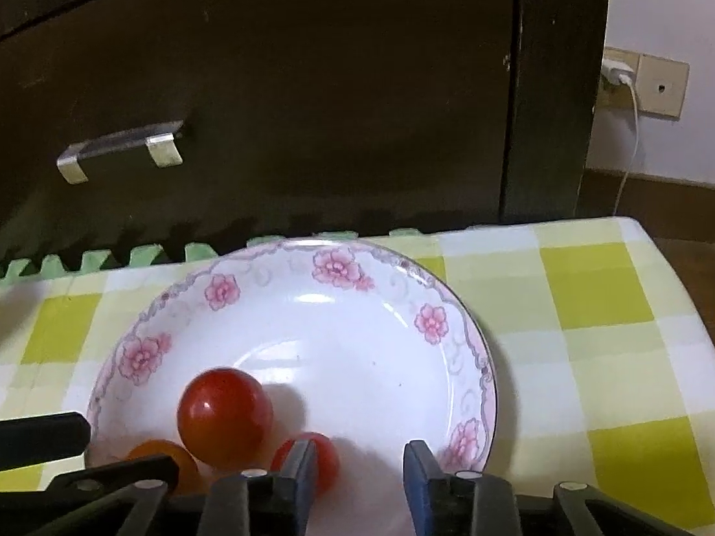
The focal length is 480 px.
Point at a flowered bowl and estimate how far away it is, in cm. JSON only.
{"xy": [361, 349], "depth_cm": 23.6}
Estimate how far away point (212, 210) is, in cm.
29.8
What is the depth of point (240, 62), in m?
0.220
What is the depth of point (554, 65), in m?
0.203
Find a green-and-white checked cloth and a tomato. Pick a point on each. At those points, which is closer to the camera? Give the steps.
Green-and-white checked cloth: pixel (613, 391), depth: about 21.0 cm
Tomato: pixel (225, 414), depth: about 18.4 cm
Comparison: 18.4 < 21.0
Answer: tomato
